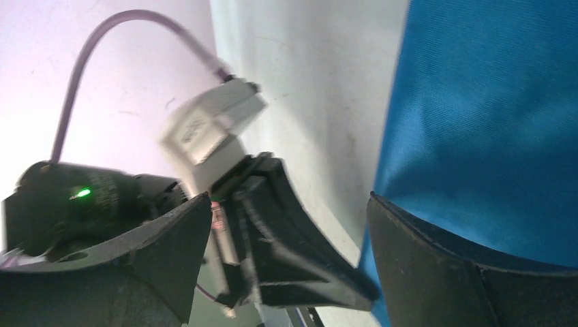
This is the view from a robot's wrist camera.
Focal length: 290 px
the surface at <298, 292> or the surface at <159, 99> in front = the surface at <298, 292>
spatial distance the surface at <225, 272> to the surface at <179, 148> = 0.091 m
the surface at <179, 148> or the surface at <128, 131> in front = the surface at <179, 148>
the surface at <386, 28> distance from lens = 0.151 m
